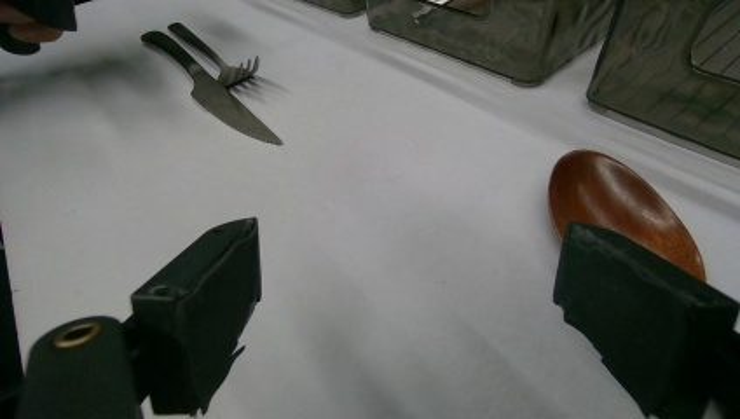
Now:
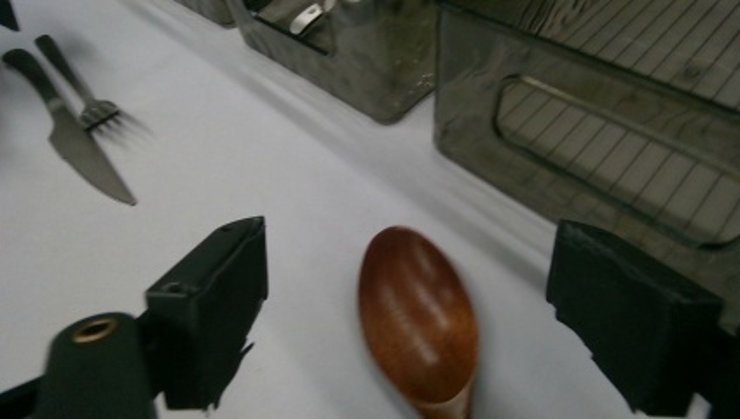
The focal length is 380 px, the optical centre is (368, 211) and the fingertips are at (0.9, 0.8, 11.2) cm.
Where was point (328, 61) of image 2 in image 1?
[477, 25]
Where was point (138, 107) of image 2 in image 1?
[271, 73]
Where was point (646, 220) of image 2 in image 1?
out of view
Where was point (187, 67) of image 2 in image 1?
[314, 44]
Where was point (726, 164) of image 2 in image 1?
out of view
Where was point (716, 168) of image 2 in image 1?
out of view
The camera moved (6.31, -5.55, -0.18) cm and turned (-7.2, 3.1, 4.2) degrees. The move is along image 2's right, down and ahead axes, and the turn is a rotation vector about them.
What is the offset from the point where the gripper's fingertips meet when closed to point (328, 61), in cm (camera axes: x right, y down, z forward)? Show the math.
In image 1: (477, 25)
Lens distortion: small
Without the rotation = (477, 25) rotated by (7.2, -3.1, -4.2) degrees = (446, -43)
Parallax in x = 446 − 328 = 118 px
Pixels from centre = 446 − 368 = 78 px
Depth = (focal length × move right − pixels from centre × move ahead) ÷ parallax = (380 × 6.31 − 78 × (-0.18)) ÷ 118 = (2397.8 − (-14.04)) ÷ 118 = 2411.84 ÷ 118 = 20.4 cm
Right of the camera = (x − centre x) × depth ÷ focal length = (328 − 368) × 20.4 ÷ 380 = -2.1 cm
Down from the camera = (y − centre y) × depth ÷ focal length = (61 − 211) × 20.4 ÷ 380 = -8.1 cm
From the fingertips = (right, down, depth) − fingertips = (-2.1, -8.1, 20.4) − (0.9, 0.8, 11.2) = (-3.0, -8.9, 9.2) cm
Between the fingers? no
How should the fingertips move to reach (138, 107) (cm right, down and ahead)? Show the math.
In image 1: (271, 73)
Lens distortion: small
Without the rotation = (271, 73) rotated by (7.2, -3.1, -4.2) degrees = (230, 22)
Parallax in x = 230 − 138 = 92 px
Pixels from centre = 230 − 368 = -138 px
Depth = (focal length × move right − pixels from centre × move ahead) ÷ parallax = (380 × 6.31 − (-138) × (-0.18)) ÷ 92 = (2397.8 − 24.84) ÷ 92 = 2372.96 ÷ 92 = 25.8 cm
Right of the camera ≈ -15.7 cm
Down from the camera ≈ -7.2 cm
From the fingertips = (right, down, depth) − fingertips = (-15.7, -7.2, 25.8) − (0.9, 0.8, 11.2) = (-16.6, -8.0, 14.6) cm
Between the fingers? no
